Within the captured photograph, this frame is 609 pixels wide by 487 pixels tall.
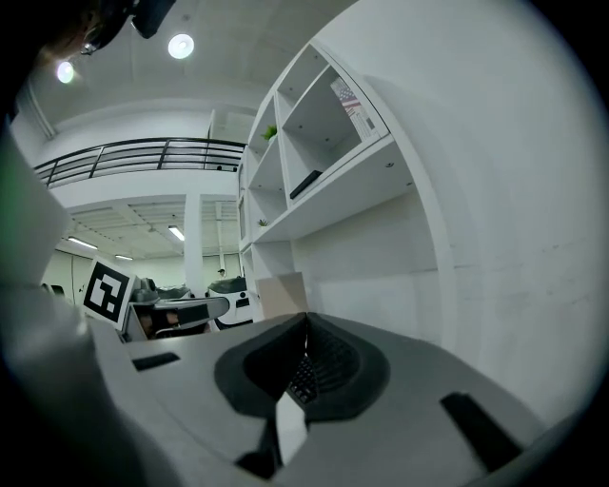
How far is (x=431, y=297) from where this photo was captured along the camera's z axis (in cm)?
32.5

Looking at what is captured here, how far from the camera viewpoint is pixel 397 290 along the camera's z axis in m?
0.415

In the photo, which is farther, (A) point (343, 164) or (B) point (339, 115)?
(B) point (339, 115)

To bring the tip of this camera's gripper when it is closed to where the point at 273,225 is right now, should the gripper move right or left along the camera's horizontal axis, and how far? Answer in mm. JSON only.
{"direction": "left", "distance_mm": 112}

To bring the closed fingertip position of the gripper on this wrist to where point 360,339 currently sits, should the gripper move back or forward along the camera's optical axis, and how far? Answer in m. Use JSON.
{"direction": "back", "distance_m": 0.039}

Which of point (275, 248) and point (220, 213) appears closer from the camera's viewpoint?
point (275, 248)

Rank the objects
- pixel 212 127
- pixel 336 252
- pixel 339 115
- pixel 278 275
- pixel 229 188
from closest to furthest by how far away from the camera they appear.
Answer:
pixel 339 115
pixel 336 252
pixel 278 275
pixel 229 188
pixel 212 127

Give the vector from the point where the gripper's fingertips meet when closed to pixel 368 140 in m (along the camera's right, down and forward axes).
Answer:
(0.102, -0.214, 0.081)

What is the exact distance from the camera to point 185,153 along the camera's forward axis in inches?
83.06

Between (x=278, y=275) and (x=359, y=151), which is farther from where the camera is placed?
(x=278, y=275)

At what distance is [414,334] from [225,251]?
4.633m

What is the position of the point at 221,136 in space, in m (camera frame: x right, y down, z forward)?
(-2.167, -2.658, 2.774)

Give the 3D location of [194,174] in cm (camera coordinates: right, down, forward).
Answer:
(-185.7, -112.0, 185.9)

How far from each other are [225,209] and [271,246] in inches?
108.29

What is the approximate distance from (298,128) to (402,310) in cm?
71.4

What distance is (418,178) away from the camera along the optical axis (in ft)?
0.461

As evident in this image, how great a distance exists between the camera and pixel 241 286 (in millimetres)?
1287

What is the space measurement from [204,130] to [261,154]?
11.114 feet

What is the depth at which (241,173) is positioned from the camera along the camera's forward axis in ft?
3.017

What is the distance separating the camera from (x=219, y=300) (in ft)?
0.538

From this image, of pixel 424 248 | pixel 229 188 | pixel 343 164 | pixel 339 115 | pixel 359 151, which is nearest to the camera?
pixel 359 151

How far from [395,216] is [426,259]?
16.0cm

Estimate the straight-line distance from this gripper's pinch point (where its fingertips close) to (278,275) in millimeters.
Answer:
664

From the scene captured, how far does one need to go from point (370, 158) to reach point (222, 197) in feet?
8.411

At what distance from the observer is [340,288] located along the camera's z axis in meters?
0.630

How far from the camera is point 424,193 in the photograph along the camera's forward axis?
13.7 centimetres

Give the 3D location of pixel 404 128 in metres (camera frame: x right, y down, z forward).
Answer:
(0.130, -0.154, 0.141)
